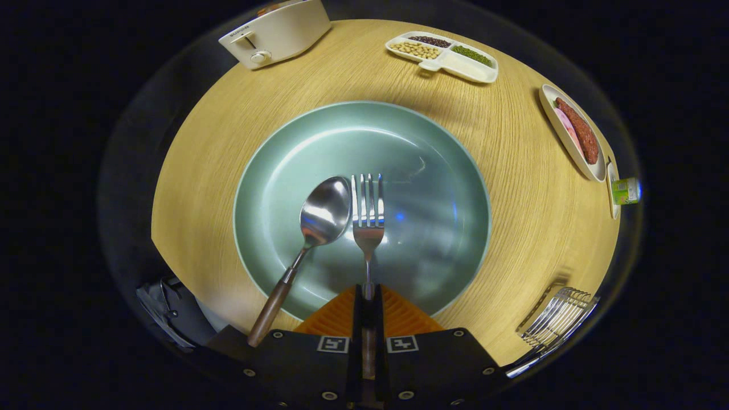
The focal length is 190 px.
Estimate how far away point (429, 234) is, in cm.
14.9
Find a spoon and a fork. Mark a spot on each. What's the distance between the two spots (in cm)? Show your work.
Spoon: at (327, 204), depth ≈ 15.0 cm
Fork: at (368, 222), depth ≈ 15.3 cm
Gap across the image ≈ 3.8 cm
Depth gap = 15.3 - 15.0 = 0.3 cm
Total distance = sqrt(gap across the image^2 + depth gap^2) = sqrt(3.8^2 + 0.3^2) = 3.8 cm
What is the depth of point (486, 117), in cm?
15.5
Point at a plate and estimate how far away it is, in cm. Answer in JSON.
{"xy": [355, 137], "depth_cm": 15.4}
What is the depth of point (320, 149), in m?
0.16
